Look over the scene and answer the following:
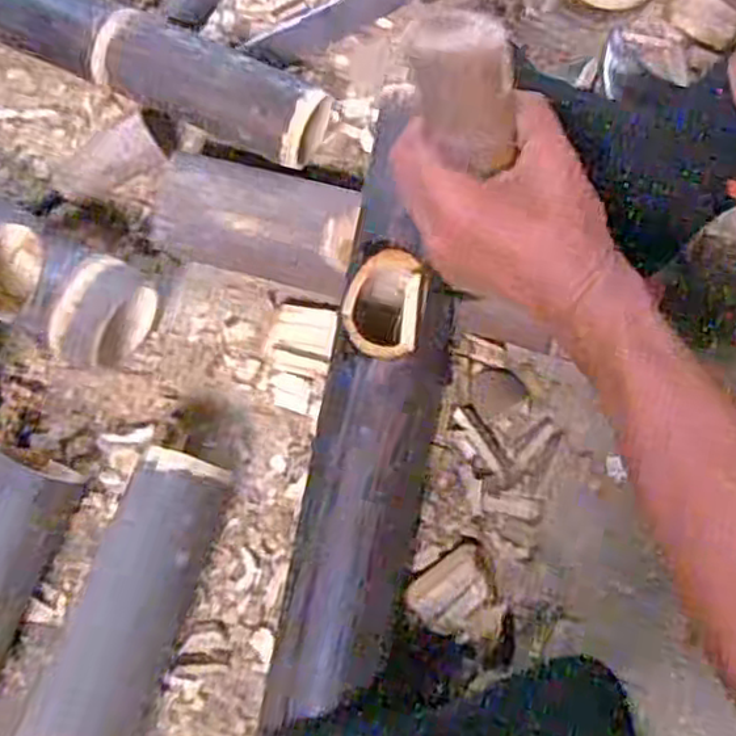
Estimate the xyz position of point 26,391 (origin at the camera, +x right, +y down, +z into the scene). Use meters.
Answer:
(-0.240, 0.014, 0.627)

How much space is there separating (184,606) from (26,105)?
39.3 centimetres

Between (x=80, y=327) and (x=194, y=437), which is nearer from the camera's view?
(x=80, y=327)

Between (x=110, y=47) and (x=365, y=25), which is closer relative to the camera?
(x=110, y=47)

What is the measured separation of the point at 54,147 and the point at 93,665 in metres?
0.371

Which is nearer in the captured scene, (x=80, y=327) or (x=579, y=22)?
(x=80, y=327)

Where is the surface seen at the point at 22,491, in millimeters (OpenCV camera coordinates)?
(-233, 81, 612)

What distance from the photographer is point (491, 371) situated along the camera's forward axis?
2.055ft

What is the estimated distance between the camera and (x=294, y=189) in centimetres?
60.8

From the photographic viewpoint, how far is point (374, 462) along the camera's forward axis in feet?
2.043

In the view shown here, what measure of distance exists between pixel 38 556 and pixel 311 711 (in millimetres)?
209

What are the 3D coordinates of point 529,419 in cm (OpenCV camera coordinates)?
(11.5, 3.5, 61.8)

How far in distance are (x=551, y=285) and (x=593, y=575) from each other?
262 mm

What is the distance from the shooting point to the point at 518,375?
2.052ft

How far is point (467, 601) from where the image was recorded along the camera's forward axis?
1.994 feet

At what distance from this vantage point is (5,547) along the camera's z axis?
607mm

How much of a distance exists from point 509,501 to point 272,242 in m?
0.246

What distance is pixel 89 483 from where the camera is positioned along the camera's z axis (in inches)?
24.69

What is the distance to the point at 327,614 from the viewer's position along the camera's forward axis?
23.58 inches

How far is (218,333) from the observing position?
0.641 meters

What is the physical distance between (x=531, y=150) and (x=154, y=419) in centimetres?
34.8
